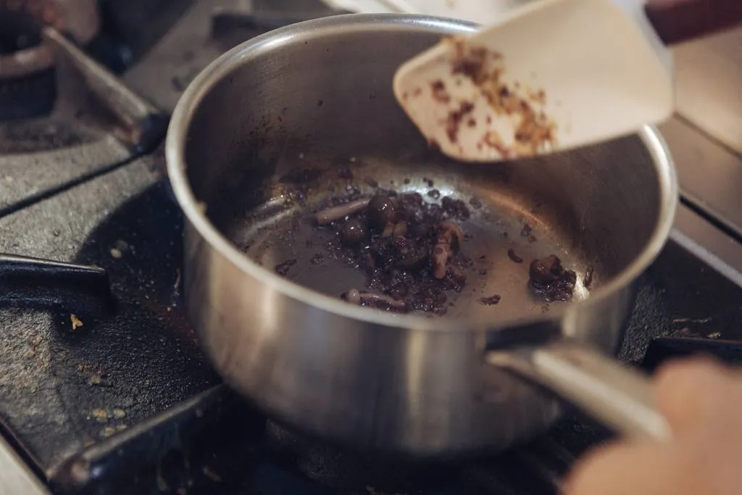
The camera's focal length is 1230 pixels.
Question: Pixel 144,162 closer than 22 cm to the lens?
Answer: No

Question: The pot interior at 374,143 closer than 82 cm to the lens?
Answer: Yes

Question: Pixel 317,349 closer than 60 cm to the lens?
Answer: Yes

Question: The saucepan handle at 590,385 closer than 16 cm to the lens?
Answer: No

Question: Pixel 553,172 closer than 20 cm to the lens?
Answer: No

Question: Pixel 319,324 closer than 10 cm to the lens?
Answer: No

